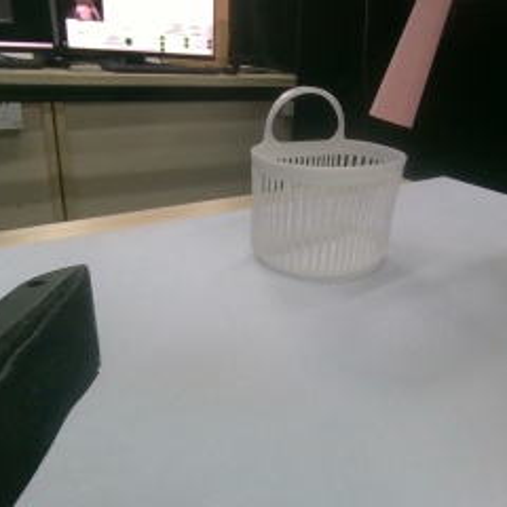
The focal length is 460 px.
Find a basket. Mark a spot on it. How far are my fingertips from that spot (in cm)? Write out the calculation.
Where the fingertips would meet: at (302, 284), depth: about 11.4 cm
Basket: at (328, 212), depth: about 34.4 cm
Ahead = object depth - fingertip depth = 34.4 - 11.4 = 23.0 cm
Right of the fingertips: about 3.9 cm
Down from the fingertips: about -3.9 cm
Distance = sqrt(ahead^2 + right^2 + down^2) = sqrt(23.0^2 + 3.9^2 + (-3.9)^2) = 23.7 cm
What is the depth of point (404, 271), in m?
0.401
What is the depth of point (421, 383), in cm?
26.4
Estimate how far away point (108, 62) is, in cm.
166.1
